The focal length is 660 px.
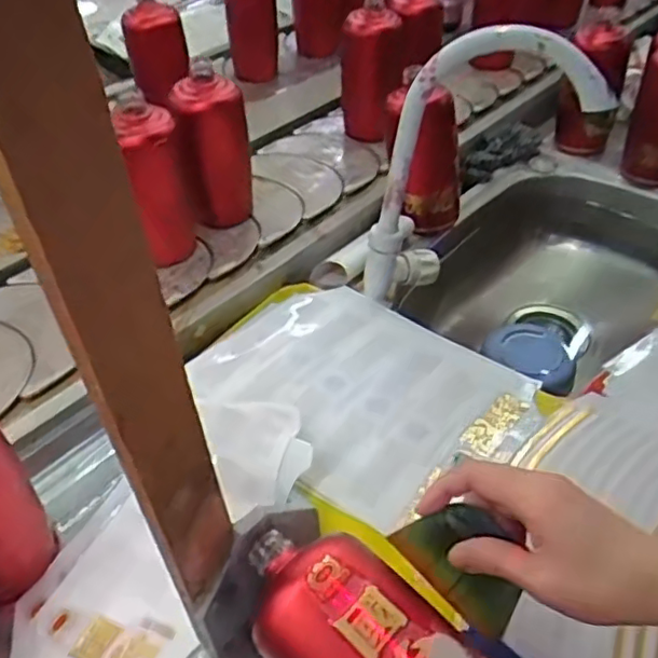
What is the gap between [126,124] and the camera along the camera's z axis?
2.142ft

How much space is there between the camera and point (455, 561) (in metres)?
0.40

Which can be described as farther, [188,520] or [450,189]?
[450,189]

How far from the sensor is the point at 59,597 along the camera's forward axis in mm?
499

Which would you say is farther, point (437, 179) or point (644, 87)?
point (644, 87)

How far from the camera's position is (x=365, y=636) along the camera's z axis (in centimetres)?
33.4

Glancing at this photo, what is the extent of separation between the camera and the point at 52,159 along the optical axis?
0.21 meters

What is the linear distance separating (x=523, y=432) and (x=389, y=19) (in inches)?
25.02

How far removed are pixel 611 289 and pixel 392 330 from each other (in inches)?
14.47

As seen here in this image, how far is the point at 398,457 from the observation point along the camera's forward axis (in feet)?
1.89

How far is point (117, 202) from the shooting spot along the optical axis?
24.0 centimetres

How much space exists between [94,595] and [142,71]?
75.6 cm

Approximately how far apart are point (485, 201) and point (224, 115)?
40.1cm

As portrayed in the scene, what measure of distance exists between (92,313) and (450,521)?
26.8 cm

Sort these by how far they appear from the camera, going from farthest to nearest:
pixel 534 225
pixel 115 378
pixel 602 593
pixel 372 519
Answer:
pixel 534 225 → pixel 372 519 → pixel 602 593 → pixel 115 378

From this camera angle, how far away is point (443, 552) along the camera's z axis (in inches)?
16.31

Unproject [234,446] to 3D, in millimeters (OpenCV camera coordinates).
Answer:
(-81, 100, 565)

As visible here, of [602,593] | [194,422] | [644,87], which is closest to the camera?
[194,422]

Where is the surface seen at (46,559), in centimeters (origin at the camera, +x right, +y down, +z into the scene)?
(-22.4, 18.3, 52.4)

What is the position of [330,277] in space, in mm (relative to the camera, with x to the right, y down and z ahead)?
(2, -60, 766)

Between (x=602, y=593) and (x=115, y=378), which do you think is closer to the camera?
(x=115, y=378)

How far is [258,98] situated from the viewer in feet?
4.01

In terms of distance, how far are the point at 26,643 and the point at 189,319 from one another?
0.32 m
